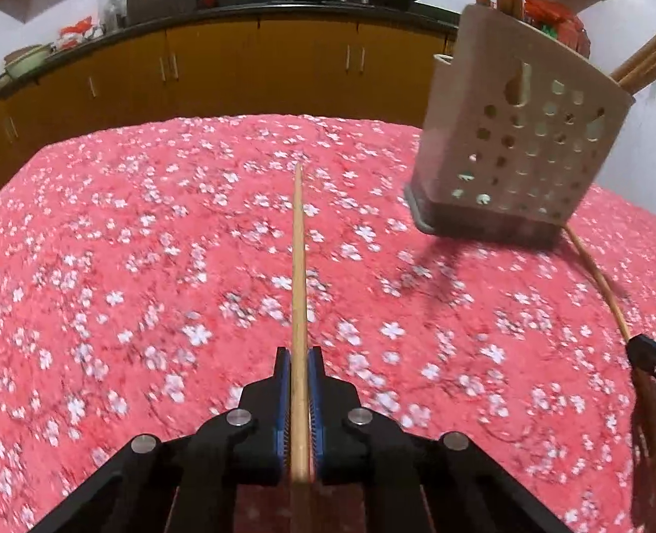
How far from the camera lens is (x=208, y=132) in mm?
269

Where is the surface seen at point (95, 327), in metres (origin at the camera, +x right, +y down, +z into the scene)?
(-0.118, 0.031, 0.124)

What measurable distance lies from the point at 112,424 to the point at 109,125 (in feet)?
5.072

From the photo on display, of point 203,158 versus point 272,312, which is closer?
point 272,312

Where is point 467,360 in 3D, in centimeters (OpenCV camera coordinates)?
(6.9, 4.4, 13.5)

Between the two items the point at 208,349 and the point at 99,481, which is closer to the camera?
the point at 99,481

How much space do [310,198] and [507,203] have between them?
13.3 cm

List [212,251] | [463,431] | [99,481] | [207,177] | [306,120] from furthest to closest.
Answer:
[306,120] > [207,177] > [212,251] > [463,431] > [99,481]

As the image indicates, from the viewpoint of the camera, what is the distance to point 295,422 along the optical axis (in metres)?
0.093

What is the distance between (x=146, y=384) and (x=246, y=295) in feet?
0.214

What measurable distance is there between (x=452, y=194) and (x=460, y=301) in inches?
2.53

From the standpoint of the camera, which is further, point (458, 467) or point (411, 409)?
point (411, 409)

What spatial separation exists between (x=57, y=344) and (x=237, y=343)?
10.3cm

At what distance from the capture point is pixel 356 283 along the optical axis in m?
0.160

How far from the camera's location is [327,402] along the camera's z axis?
8.2cm

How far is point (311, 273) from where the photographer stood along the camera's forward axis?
162 millimetres

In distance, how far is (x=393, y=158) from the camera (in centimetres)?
25.6

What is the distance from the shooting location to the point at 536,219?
0.184 m

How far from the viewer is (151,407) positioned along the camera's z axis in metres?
0.104

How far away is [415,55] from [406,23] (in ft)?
0.496

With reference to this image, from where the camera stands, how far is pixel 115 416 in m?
0.098

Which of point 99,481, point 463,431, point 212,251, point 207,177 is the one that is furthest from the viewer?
point 207,177

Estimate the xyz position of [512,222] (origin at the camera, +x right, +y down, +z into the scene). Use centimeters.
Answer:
(12.9, -3.1, 18.6)
